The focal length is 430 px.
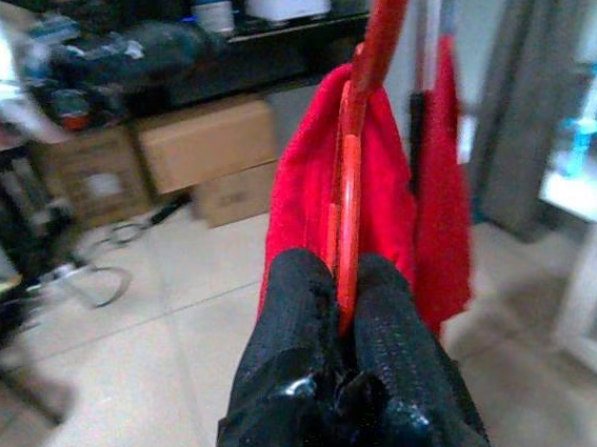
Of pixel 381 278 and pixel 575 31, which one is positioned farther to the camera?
pixel 575 31

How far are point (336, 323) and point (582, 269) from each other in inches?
38.66

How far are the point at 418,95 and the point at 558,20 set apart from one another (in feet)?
2.242

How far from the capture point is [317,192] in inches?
5.36

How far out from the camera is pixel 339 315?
0.234 feet

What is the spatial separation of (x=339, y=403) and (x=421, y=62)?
0.579 m

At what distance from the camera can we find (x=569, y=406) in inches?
35.29

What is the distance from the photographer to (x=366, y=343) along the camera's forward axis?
0.217 ft

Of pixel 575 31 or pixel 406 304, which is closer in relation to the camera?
pixel 406 304

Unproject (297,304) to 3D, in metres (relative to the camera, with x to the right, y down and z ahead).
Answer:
(0.000, 0.013, 0.069)

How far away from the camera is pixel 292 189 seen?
139 mm

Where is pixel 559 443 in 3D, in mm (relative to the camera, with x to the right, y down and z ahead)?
(527, 444, 849)

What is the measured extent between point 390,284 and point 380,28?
4.7cm

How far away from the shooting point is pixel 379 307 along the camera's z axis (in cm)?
7.2

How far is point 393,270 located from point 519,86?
4.012 feet

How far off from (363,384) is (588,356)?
1.075 meters

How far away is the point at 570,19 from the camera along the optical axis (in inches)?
38.88

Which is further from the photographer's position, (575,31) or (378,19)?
(575,31)

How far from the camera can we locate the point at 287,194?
13.9 centimetres

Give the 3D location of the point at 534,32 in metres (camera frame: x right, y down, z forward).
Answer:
(0.577, -0.469, 1.036)

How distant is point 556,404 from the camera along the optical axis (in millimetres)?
903
